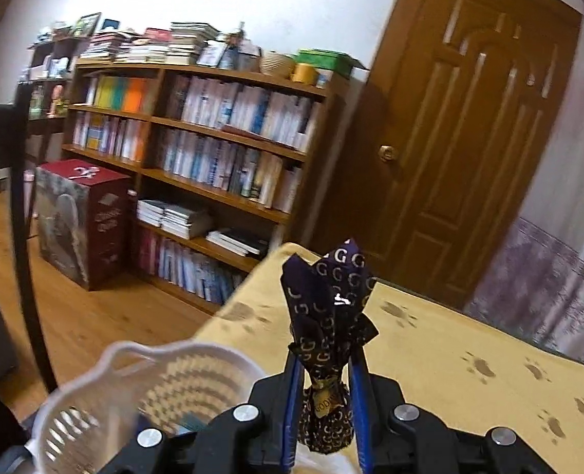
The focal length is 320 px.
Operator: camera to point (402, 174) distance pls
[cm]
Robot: It's about 130.3 centimeters away.
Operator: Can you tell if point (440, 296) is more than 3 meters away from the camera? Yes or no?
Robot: no
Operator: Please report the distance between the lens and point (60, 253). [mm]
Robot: 1346 millimeters.
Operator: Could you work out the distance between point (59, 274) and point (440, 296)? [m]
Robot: Just about 1.991 meters.
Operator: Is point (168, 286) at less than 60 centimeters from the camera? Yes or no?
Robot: no
